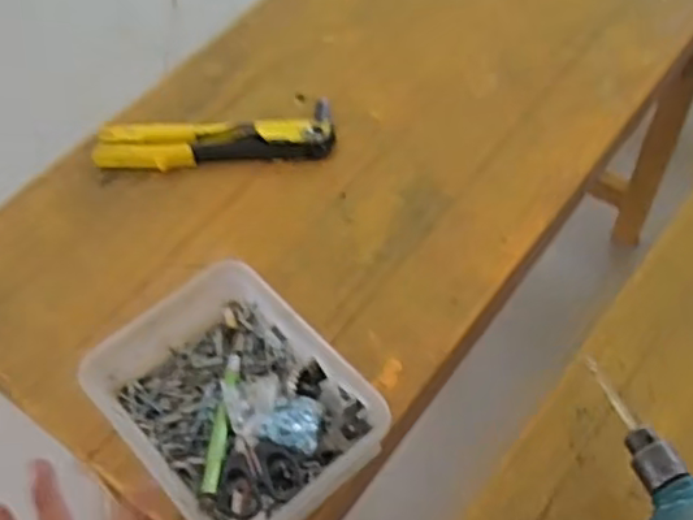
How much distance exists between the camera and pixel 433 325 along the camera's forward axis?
0.747 meters

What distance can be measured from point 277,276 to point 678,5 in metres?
0.618

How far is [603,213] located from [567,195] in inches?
31.60

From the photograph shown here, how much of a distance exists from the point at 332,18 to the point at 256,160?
0.862ft

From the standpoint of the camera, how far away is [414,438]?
1.393 m

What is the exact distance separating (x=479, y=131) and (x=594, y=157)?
127 millimetres

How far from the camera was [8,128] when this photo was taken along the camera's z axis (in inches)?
85.51

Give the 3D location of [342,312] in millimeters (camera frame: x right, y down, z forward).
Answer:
(-3, 48, 735)

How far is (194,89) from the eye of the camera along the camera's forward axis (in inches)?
36.98

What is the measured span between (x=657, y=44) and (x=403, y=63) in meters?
0.308

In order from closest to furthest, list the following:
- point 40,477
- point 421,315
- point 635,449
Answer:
point 40,477 → point 635,449 → point 421,315

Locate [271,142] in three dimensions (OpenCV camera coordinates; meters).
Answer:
(-0.078, -0.124, 0.859)

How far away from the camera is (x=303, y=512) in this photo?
1.991 feet

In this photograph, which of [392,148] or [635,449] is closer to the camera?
[635,449]

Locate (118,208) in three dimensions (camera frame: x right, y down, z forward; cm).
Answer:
(-23.3, -5.3, 85.1)

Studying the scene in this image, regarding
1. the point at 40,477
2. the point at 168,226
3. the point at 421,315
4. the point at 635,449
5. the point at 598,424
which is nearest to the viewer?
the point at 40,477

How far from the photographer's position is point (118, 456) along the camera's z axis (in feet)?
2.304

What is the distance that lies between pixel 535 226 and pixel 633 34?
316 millimetres

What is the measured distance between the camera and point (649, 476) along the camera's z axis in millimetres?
561

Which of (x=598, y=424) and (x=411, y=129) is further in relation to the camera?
(x=411, y=129)

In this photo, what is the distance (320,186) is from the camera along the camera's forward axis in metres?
0.844

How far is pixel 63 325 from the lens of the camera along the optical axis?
0.775 metres
